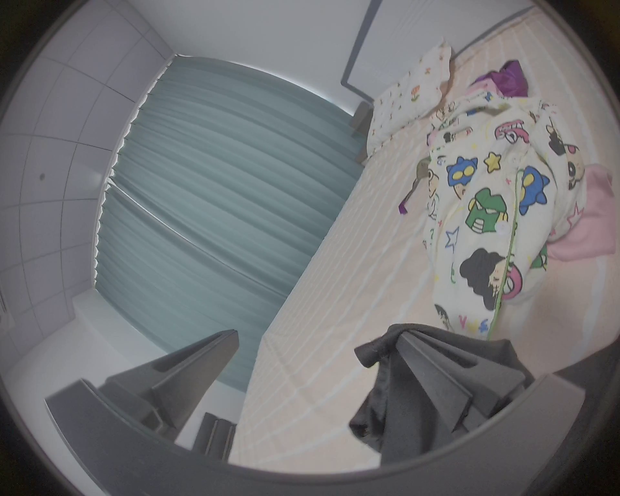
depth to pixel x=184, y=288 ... 5 feet.
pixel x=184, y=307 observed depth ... 5 feet.
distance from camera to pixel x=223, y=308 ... 5 feet.
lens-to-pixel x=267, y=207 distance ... 4 feet.
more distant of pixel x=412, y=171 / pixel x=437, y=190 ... Pixel x=412, y=171.
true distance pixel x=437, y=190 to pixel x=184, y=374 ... 1 foot.
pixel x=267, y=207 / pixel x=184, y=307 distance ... 4 feet.
